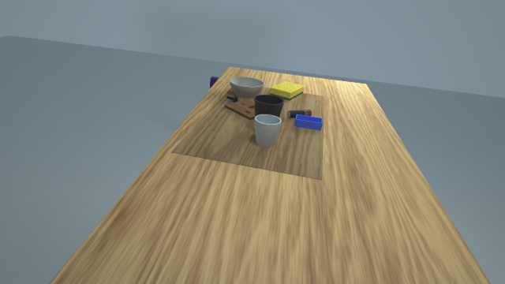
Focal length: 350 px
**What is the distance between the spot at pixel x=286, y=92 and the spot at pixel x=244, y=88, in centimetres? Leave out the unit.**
14.3

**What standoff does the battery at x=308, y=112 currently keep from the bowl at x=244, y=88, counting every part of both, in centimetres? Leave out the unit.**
15.0

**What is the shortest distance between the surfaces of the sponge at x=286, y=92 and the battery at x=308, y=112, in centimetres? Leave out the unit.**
12.7

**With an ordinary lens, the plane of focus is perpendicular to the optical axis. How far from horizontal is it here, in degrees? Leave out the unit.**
65

